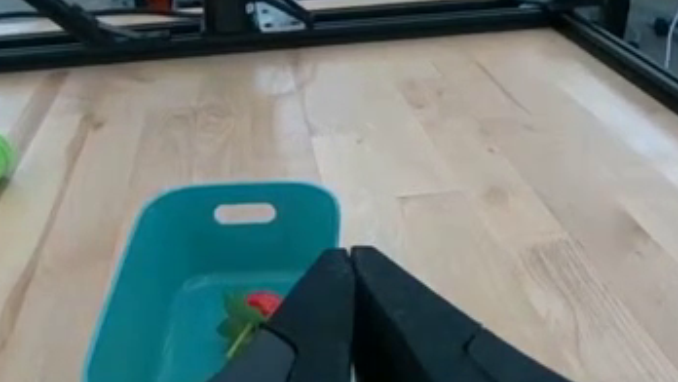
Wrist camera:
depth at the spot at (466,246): 0.40 m
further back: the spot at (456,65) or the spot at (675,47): the spot at (675,47)
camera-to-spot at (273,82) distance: 0.62 m
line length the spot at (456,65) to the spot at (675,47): 2.93 m
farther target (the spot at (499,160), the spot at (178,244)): the spot at (499,160)
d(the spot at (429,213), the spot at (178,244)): 0.17 m
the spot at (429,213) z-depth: 0.43 m
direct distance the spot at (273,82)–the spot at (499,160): 0.24 m
